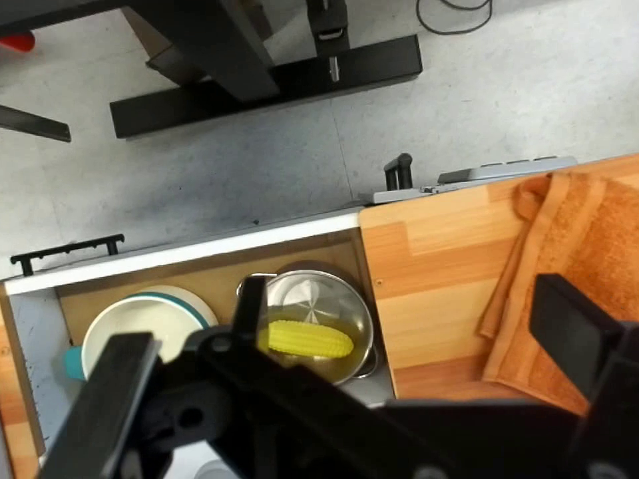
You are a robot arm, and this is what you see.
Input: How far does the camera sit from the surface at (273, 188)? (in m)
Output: 0.981 metres, roughly.
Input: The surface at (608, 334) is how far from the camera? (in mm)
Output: Estimated at 113 millimetres.
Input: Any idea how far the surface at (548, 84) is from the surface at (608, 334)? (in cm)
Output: My estimate is 93.8 centimetres.
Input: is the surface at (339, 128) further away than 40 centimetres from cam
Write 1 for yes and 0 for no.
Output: 1
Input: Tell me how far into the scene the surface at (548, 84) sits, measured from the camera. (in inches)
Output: About 36.2 inches from the camera.
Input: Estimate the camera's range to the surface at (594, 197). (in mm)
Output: Somewhere near 385 millimetres.
